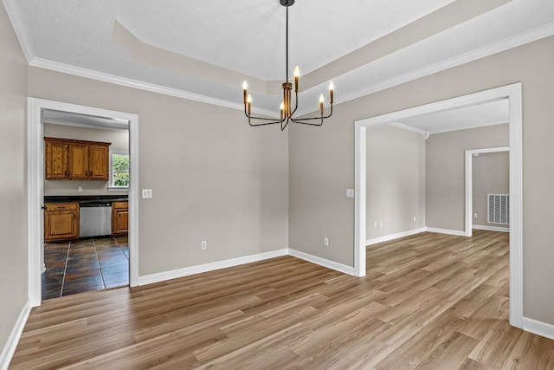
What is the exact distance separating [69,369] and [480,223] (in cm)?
907

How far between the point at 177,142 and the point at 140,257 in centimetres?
159

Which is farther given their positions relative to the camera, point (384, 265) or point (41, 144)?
point (384, 265)

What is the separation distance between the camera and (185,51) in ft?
9.89

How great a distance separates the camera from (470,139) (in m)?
6.46

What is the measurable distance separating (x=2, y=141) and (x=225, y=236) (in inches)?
109

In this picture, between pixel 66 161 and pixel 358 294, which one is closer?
pixel 358 294

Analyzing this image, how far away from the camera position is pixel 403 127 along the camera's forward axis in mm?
6512

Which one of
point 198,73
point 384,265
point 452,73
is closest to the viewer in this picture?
point 452,73

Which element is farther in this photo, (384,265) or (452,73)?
(384,265)

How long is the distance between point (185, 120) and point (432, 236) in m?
6.24

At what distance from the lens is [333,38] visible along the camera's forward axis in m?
2.72

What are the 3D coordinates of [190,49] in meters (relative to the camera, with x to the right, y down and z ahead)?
(-0.98, -1.52, 2.96)

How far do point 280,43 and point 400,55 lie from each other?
1.23m

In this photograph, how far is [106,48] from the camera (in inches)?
101

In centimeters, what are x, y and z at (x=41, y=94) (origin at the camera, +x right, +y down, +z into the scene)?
(-251, -96, 281)

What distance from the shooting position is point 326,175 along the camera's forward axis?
4.23 metres

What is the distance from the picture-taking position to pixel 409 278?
3672 mm

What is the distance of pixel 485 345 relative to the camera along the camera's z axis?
84.8 inches

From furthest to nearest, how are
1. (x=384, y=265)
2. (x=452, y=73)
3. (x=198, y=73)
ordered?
(x=384, y=265) > (x=198, y=73) > (x=452, y=73)

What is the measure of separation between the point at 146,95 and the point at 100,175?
14.3ft

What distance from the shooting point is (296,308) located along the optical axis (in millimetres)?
2779

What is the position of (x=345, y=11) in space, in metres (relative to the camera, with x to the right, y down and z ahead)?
(0.60, -1.51, 2.30)
